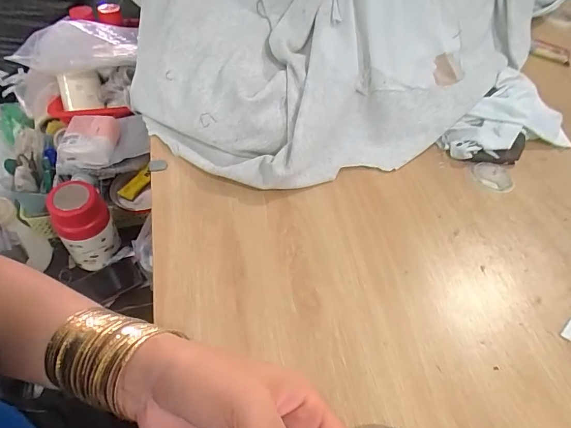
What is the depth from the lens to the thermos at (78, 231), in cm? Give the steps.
Edge pixels: (58, 184), (108, 261)
Actual size parallel to the image plane ≈ 18.1 cm
Size in pixels = √((108 - 58)² + (261 - 184)²) = 92 px
Focal length ≈ 380 px
Depth = focal length · actual size / size in pixels = 380 · 18.1 / 92 = 74.8 cm
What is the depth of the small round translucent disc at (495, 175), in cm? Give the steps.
Edge pixels: (471, 170), (513, 182)
Actual size parallel to the image plane ≈ 6.6 cm
Size in pixels = √((513 - 471)² + (182 - 170)²) = 44 px
Depth = focal length · actual size / size in pixels = 380 · 6.6 / 44 = 57.0 cm
